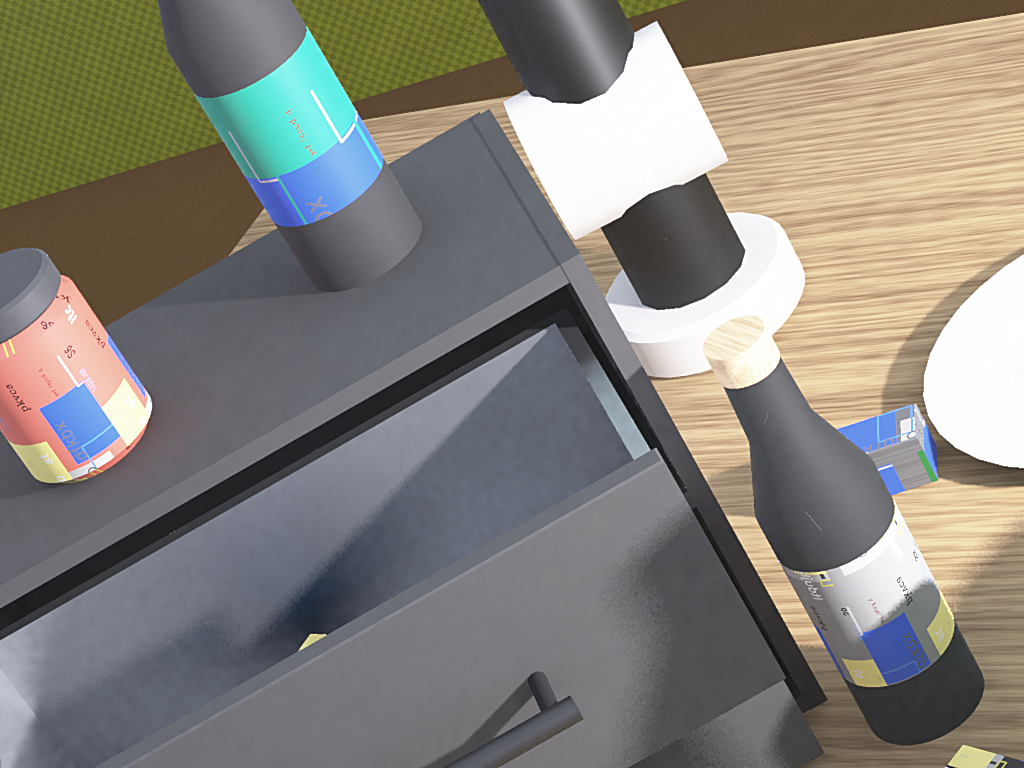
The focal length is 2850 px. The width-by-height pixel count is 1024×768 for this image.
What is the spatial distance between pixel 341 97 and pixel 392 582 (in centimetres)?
22.8

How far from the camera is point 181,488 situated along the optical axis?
4.165ft

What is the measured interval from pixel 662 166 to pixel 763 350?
0.393 meters

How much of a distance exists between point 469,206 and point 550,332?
0.085m

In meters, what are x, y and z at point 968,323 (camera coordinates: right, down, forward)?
(0.252, -0.033, 1.574)

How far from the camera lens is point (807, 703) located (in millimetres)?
1404

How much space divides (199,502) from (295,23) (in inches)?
11.91

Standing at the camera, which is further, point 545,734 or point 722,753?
point 722,753

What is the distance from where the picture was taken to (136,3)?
4400mm

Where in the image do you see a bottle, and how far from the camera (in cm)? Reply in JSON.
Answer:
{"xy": [846, 549], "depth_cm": 128.6}

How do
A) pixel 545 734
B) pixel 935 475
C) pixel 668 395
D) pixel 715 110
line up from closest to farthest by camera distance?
pixel 545 734 < pixel 935 475 < pixel 668 395 < pixel 715 110

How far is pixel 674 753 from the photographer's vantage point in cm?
133.7

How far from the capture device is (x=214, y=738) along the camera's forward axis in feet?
3.735

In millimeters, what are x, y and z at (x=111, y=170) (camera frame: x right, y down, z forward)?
(-650, -347, 4626)

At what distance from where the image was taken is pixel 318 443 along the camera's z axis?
1480mm

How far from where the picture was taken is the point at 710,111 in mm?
1936

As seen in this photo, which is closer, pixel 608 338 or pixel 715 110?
pixel 608 338

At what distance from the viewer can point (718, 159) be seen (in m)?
1.641
